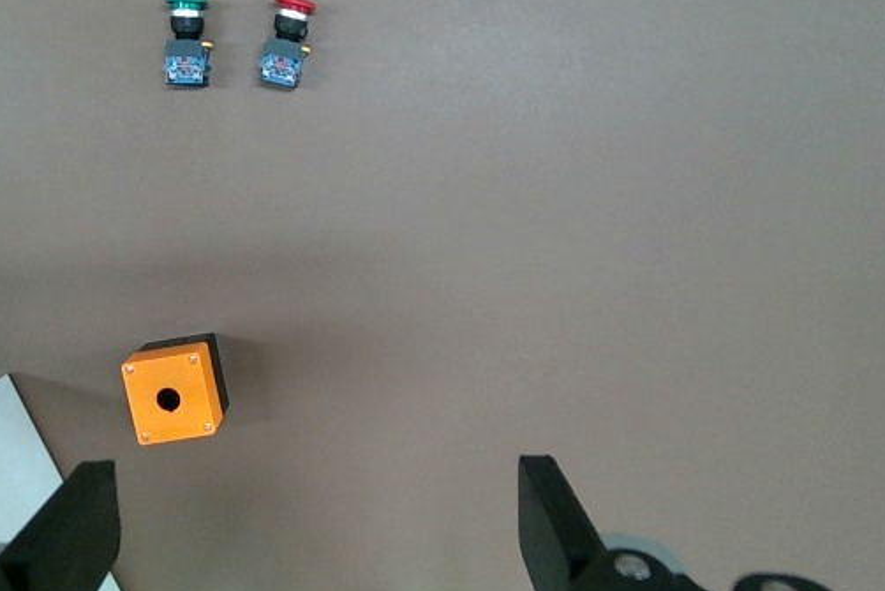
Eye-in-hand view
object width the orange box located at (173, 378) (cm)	8.5
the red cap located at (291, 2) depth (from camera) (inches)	23.8
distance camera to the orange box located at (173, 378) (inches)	24.1
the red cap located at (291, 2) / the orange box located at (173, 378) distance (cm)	35.2
